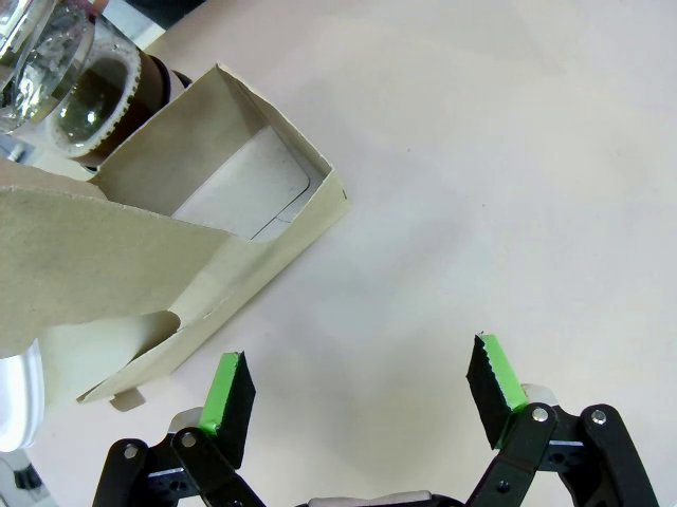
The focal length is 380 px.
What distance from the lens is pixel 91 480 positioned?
260 millimetres

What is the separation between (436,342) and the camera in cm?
22.8

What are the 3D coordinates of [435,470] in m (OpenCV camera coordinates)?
(0.064, 0.140, 0.222)

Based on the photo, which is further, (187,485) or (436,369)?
(436,369)

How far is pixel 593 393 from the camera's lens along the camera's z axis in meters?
0.209

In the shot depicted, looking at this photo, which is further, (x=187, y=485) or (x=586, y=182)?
(x=586, y=182)

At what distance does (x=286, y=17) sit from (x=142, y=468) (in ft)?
0.981

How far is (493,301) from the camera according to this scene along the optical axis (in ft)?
0.735

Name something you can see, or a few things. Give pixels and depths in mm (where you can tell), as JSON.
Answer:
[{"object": "glass press jug", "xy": [63, 86]}, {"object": "cardboard carrier", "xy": [227, 206], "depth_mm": 252}]

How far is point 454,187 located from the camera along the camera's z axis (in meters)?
0.231

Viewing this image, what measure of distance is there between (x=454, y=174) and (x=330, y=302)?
0.112 m

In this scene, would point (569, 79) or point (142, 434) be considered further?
point (142, 434)

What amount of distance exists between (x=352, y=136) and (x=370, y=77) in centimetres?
4.6

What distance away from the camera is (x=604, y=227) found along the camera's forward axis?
21.5cm

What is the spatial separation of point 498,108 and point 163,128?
20.8 cm

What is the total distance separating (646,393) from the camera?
7.94 inches

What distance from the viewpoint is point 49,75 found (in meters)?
0.134

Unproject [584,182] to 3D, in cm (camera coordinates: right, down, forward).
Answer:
(16.6, -5.2, 21.8)
